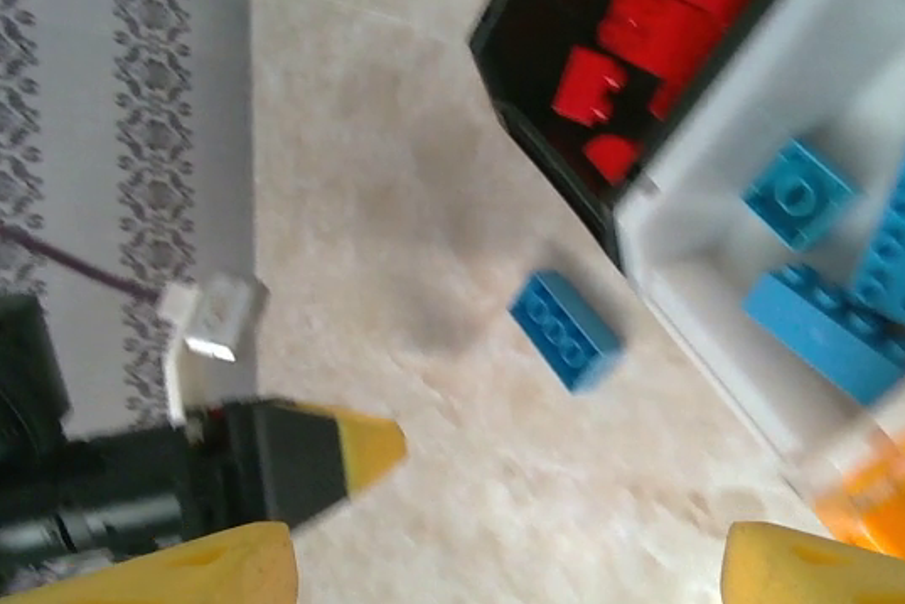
For the red lego at (594, 76) to get to the blue lego at (848, 343), it must be dragged across the image to the right.
In image terms, the vertical direction the blue lego at (848, 343) must move to reach the red lego at (594, 76) is up.
